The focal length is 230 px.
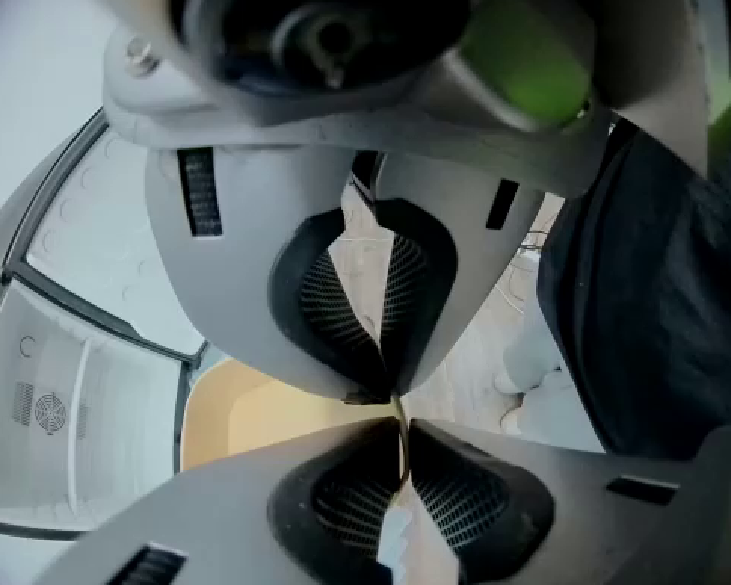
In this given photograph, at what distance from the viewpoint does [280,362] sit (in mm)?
85

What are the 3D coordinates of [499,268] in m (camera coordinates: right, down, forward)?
(0.053, -0.010, 0.081)

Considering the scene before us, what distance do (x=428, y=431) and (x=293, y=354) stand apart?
0.058 meters

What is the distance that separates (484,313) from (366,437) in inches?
46.75

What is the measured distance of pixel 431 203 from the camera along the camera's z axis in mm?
64

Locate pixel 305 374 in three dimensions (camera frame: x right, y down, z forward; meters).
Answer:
(-0.026, 0.034, 0.093)

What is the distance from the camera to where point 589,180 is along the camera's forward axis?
0.181 feet

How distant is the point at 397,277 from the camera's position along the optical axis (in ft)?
0.337

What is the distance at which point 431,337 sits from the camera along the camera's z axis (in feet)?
0.315

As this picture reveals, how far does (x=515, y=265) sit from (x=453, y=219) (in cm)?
131.5

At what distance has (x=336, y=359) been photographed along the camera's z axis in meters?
0.093

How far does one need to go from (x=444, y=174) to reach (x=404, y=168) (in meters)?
0.012

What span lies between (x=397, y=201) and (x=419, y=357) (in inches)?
2.76

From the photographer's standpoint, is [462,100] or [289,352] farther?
[289,352]

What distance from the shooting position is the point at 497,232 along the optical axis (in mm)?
71

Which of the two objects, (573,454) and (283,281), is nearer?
(573,454)

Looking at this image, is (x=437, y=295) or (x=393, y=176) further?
(x=437, y=295)

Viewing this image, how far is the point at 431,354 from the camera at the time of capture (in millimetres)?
101

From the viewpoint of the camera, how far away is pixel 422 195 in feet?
0.205

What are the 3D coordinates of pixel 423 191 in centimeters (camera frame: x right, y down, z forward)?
(1.6, -3.0, 6.2)

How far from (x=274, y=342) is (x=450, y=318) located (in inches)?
2.77
